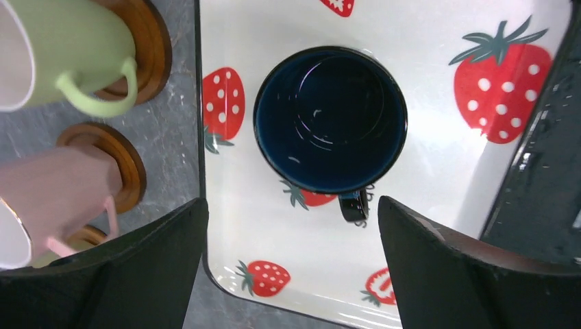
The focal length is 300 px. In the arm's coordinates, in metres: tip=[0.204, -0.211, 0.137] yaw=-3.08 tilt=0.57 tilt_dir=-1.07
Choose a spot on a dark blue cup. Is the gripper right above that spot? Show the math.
Dark blue cup: pixel (331, 112)
Going straight down, the gripper lands at: (328, 138)
Offset right in the picture ~ 0.002 m
Offset up in the picture ~ 0.022 m
Picture right, in the arm's axes = (cos(yaw), sin(yaw)) = (cos(-3.08), sin(-3.08)) = (-0.998, -0.062)
Picture up, in the arm's axes = (-sin(yaw), cos(yaw)) = (0.062, -0.998)
Move = offset right * picture right + offset up * picture up = 0.002 * (-0.998, -0.062) + 0.022 * (0.062, -0.998) = (-0.001, -0.022) m
Target = tip + move = (0.204, -0.211) + (-0.001, -0.022) = (0.203, -0.233) m
Distance to move = sqrt((-0.001)**2 + (-0.022)**2) = 0.022 m
Lined up (within 0.02 m)? 0.022 >= 0.02, so no
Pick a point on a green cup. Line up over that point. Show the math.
Green cup: pixel (67, 44)
Going straight down, the gripper lands at: (328, 138)
Offset right in the picture ~ -0.166 m
Offset up in the picture ~ 0.075 m
Picture right, in the arm's axes = (cos(yaw), sin(yaw)) = (cos(-3.08), sin(-3.08)) = (-0.998, -0.062)
Picture up, in the arm's axes = (-sin(yaw), cos(yaw)) = (0.062, -0.998)
Move = offset right * picture right + offset up * picture up = -0.166 * (-0.998, -0.062) + 0.075 * (0.062, -0.998) = (0.170, -0.065) m
Target = tip + move = (0.204, -0.211) + (0.170, -0.065) = (0.374, -0.276) m
Distance to move = sqrt(0.170**2 + (-0.065)**2) = 0.182 m
Lined up to begin with (within 0.02 m)? 0.182 >= 0.02, so no
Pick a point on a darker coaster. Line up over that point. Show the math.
Darker coaster: pixel (93, 133)
Going straight down, the gripper lands at: (328, 138)
Offset right in the picture ~ -0.250 m
Offset up in the picture ~ -0.011 m
Picture right, in the arm's axes = (cos(yaw), sin(yaw)) = (cos(-3.08), sin(-3.08)) = (-0.998, -0.062)
Picture up, in the arm's axes = (-sin(yaw), cos(yaw)) = (0.062, -0.998)
Move = offset right * picture right + offset up * picture up = -0.250 * (-0.998, -0.062) + (-0.011) * (0.062, -0.998) = (0.249, 0.026) m
Target = tip + move = (0.204, -0.211) + (0.249, 0.026) = (0.453, -0.185) m
Distance to move = sqrt(0.249**2 + 0.026**2) = 0.250 m
Lined up to begin with (within 0.02 m)? 0.250 >= 0.02, so no
